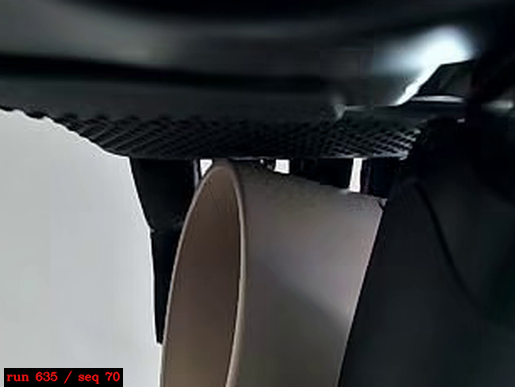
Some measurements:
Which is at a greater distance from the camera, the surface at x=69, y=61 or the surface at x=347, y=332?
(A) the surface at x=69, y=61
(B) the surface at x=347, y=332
B
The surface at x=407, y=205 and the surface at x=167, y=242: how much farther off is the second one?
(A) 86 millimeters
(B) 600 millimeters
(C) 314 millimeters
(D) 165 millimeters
A
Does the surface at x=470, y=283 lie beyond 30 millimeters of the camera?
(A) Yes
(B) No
A
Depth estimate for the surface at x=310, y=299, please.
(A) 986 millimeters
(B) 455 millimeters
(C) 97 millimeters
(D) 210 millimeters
C
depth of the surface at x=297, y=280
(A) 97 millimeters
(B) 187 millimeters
A
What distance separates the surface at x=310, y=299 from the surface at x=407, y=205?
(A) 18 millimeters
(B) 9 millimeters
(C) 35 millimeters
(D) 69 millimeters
C
